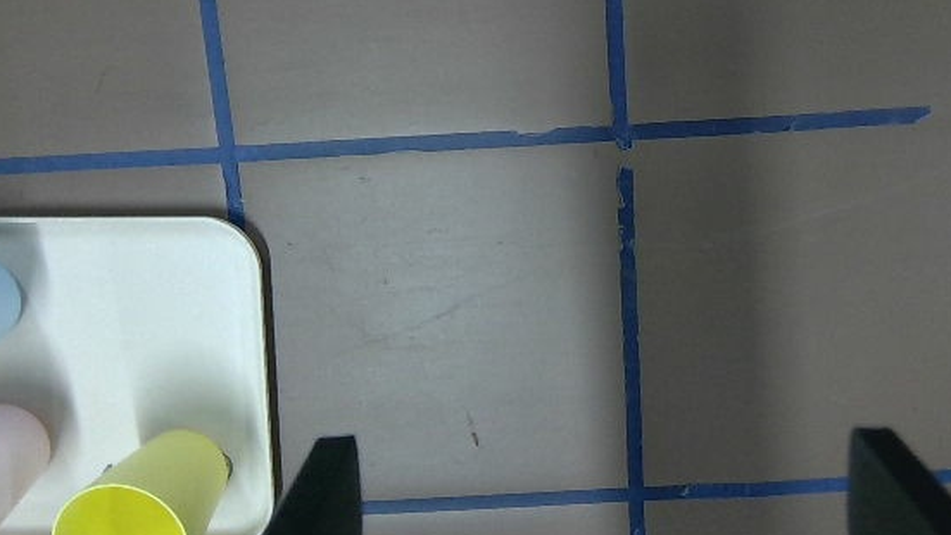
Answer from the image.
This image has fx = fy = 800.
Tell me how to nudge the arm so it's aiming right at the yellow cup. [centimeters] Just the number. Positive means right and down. (-25, +19)
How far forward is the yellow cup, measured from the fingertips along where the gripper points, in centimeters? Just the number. 30
